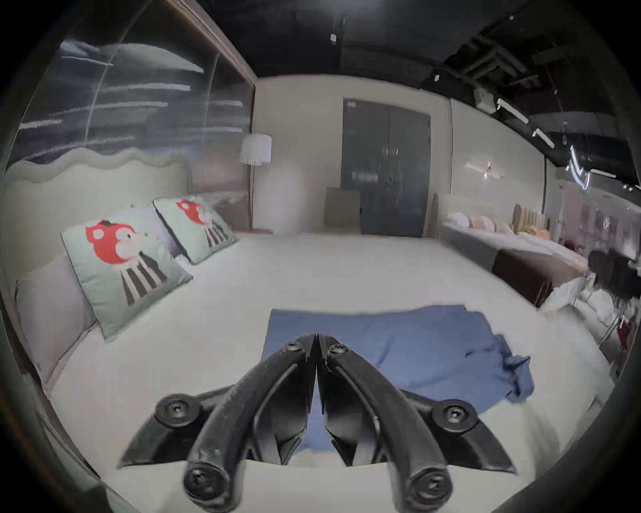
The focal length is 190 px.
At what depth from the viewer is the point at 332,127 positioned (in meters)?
2.360

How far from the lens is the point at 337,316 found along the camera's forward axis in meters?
0.481

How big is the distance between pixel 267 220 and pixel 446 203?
2816mm

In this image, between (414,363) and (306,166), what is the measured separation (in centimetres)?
272.7

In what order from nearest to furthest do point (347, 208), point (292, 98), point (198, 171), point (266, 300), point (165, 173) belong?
point (266, 300)
point (165, 173)
point (198, 171)
point (347, 208)
point (292, 98)

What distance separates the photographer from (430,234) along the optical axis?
281.2 centimetres

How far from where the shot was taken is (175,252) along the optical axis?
78.9cm

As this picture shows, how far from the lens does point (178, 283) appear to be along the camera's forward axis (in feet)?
1.801

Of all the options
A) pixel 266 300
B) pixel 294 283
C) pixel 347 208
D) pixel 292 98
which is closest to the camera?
pixel 266 300

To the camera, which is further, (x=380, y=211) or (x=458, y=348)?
(x=380, y=211)

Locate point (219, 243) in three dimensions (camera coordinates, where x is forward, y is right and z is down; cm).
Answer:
(91.5, -53.8, -6.8)

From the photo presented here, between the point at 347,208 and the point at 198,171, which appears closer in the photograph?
the point at 198,171

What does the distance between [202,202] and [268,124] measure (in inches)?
84.64

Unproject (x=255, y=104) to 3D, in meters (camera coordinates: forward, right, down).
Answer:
(2.202, -1.016, -2.348)

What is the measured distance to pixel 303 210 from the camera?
2.752 m

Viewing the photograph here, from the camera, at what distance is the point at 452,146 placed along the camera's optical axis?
233.8 centimetres

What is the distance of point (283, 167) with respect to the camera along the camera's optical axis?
8.324 feet

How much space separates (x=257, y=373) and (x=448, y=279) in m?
0.856

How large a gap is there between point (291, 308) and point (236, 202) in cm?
214.2

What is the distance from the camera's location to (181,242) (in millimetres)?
730

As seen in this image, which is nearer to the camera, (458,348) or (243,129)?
(458,348)

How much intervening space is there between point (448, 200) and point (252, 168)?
3.071 meters

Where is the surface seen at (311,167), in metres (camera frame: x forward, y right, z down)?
(2.557, -0.134, -1.279)
